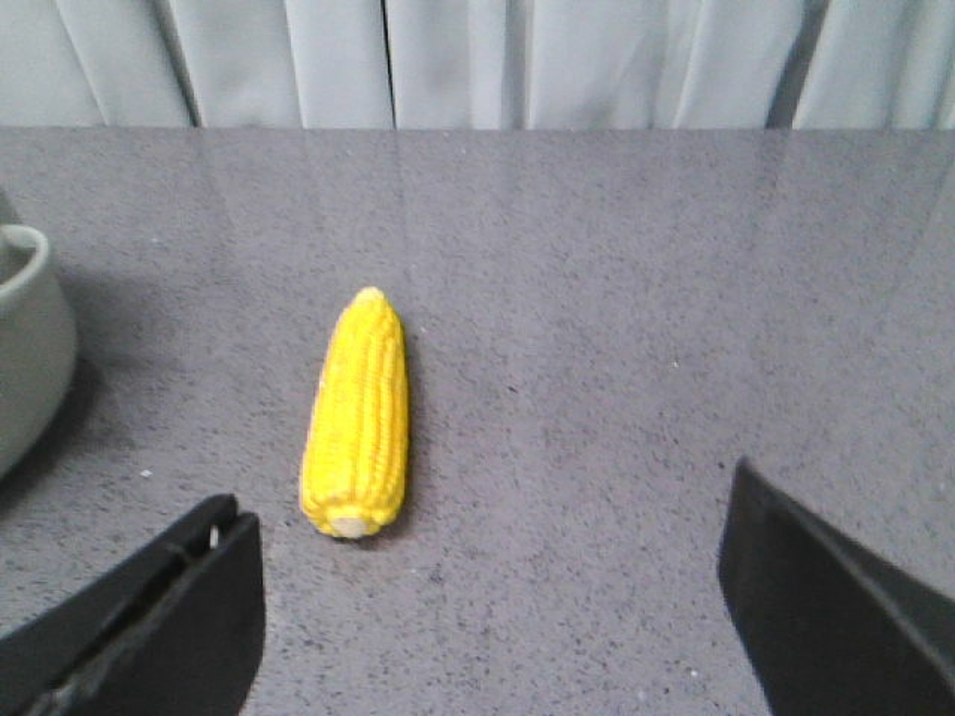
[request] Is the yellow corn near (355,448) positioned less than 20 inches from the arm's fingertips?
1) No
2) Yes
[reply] 2)
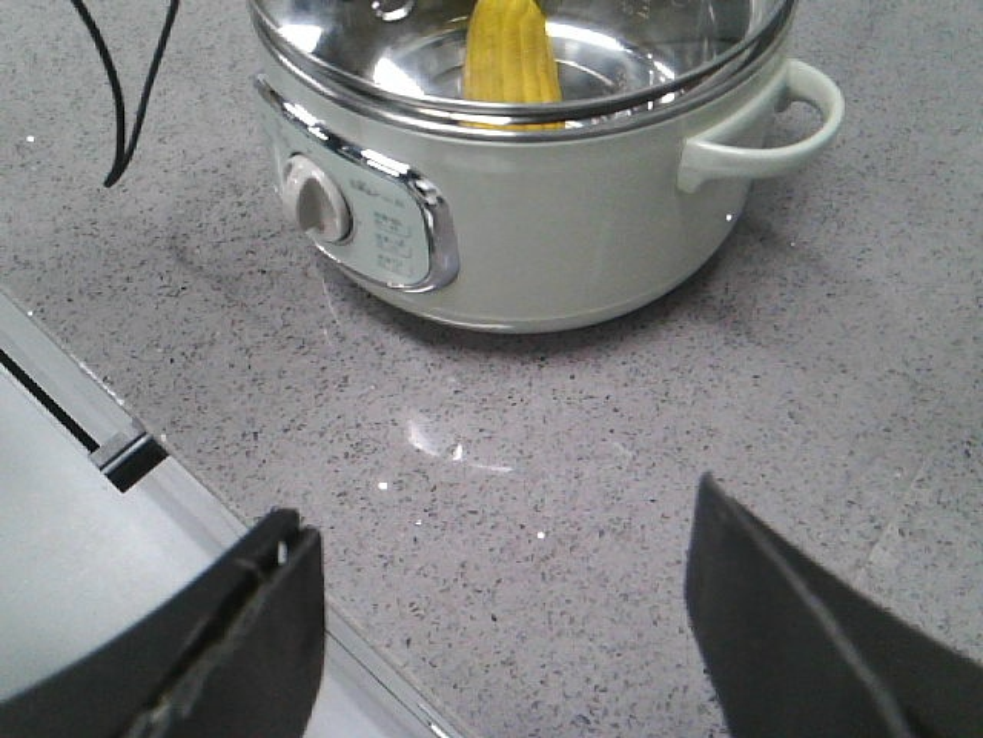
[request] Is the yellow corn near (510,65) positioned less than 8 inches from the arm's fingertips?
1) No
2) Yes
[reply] 1)
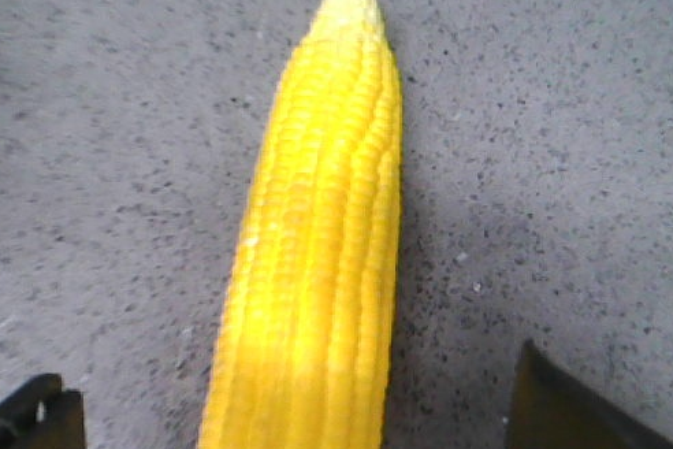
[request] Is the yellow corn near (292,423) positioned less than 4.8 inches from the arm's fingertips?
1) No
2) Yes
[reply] 2)
